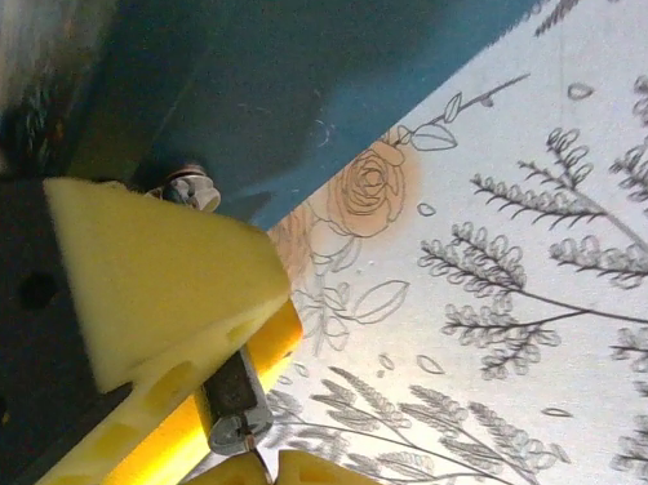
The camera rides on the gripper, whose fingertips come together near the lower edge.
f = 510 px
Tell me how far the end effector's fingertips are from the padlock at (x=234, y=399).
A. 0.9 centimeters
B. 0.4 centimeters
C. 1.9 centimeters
C
